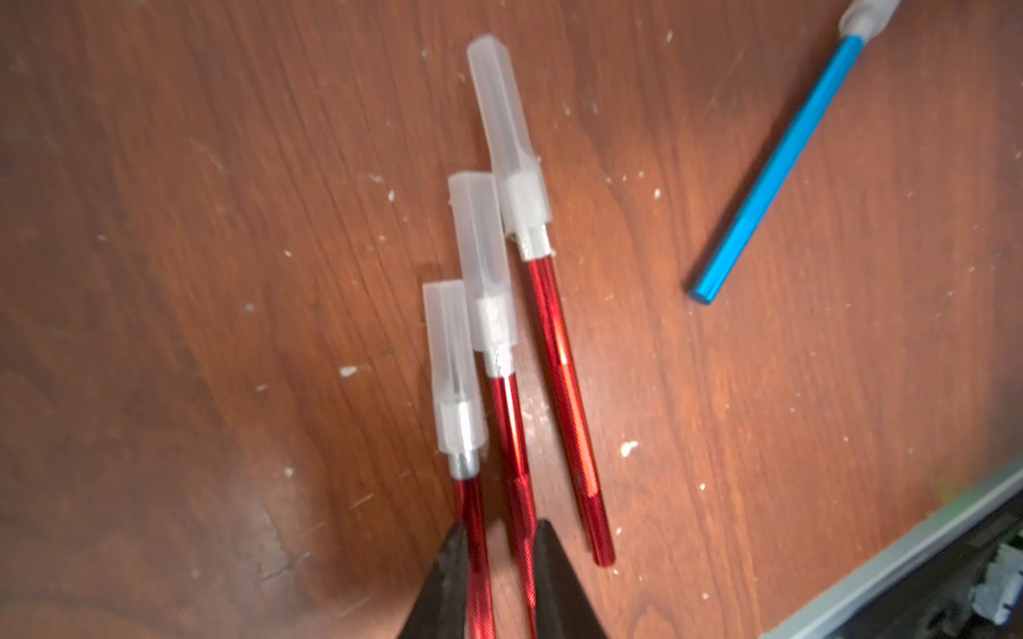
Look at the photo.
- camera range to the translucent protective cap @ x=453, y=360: 9.5 cm
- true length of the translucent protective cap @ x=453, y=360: 5.0 cm
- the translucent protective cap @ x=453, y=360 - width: 1.2 cm
